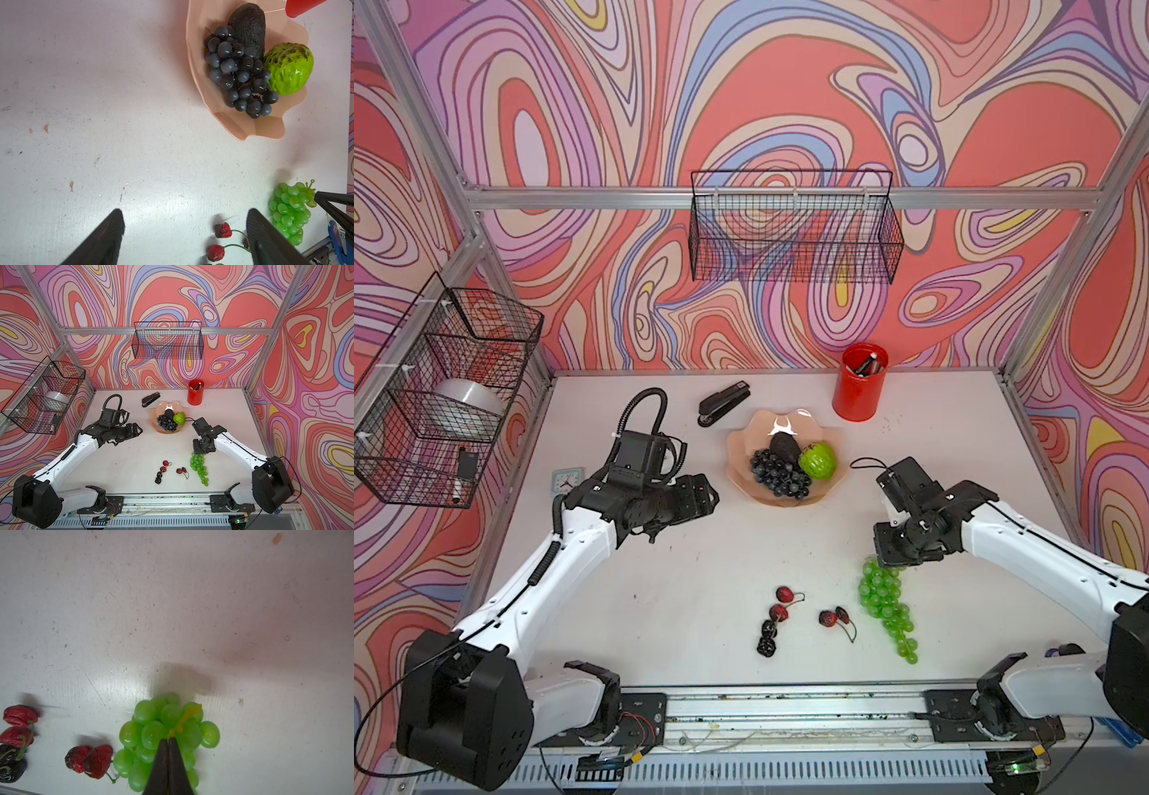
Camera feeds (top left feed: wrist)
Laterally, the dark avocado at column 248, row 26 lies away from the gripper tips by 9 centimetres right.
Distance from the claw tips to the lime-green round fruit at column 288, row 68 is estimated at 24 centimetres.
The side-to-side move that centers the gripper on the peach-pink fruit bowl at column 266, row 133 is 13 centimetres right.
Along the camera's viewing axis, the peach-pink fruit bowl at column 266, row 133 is 26 centimetres out.
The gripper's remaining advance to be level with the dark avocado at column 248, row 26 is 21 centimetres.
